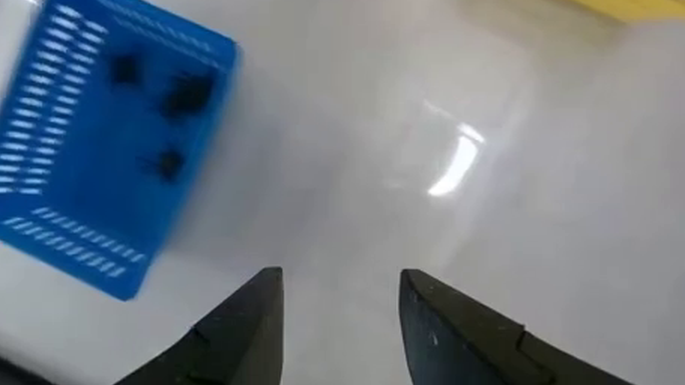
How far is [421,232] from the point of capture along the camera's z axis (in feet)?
1.015

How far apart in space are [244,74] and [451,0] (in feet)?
0.441

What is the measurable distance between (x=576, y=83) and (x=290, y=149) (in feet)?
0.580

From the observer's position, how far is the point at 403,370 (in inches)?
12.32

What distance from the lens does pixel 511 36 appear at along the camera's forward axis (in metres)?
0.304

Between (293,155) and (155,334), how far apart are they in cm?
15.1

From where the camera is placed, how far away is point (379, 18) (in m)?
0.304

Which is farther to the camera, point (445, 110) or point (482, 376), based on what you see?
point (445, 110)

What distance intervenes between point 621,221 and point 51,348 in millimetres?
378

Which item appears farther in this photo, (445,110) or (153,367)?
(445,110)

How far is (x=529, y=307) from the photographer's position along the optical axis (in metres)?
0.311

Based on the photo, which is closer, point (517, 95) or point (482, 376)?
point (482, 376)

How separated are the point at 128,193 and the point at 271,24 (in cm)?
14.1

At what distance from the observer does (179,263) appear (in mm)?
310

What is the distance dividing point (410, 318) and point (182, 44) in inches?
9.24

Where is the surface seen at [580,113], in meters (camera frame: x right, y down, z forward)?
(0.142, -0.047, 0.306)

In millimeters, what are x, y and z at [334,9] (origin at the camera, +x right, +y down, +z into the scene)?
(-6, -113, 304)

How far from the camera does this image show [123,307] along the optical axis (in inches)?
12.26

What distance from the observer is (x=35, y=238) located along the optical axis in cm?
26.1

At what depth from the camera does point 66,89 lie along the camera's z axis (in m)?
0.287

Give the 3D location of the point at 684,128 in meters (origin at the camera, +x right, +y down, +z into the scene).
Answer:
(0.202, -0.038, 0.307)
